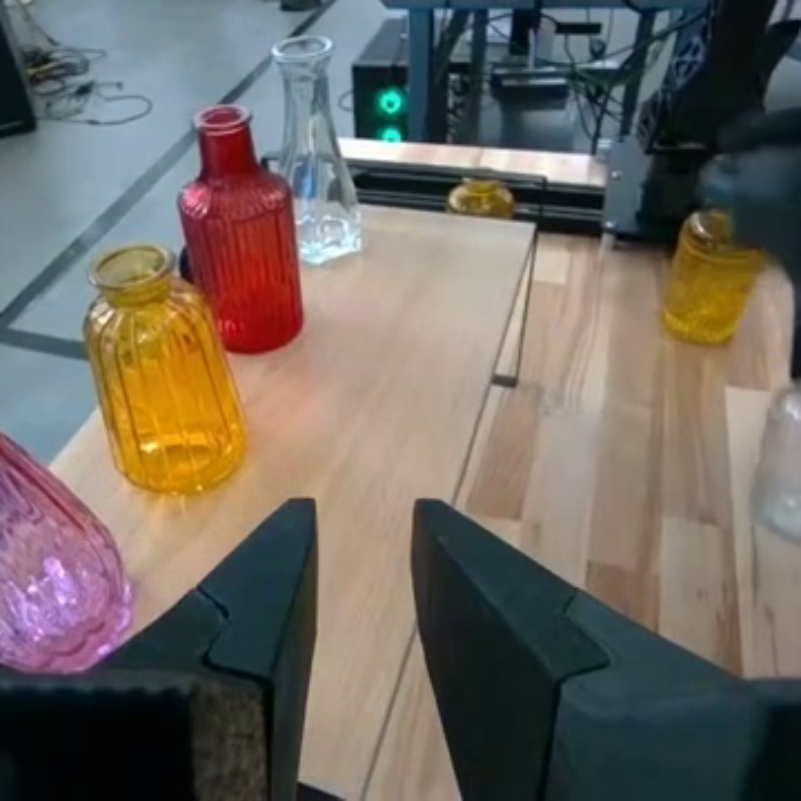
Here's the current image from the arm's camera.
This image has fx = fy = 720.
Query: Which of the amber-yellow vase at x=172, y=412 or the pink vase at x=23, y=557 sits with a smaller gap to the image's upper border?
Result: the amber-yellow vase
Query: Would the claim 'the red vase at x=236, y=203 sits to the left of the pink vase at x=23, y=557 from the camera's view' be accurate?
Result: no
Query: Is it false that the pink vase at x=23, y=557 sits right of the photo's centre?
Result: yes
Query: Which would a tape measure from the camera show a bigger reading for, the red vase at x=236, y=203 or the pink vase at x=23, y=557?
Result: the red vase
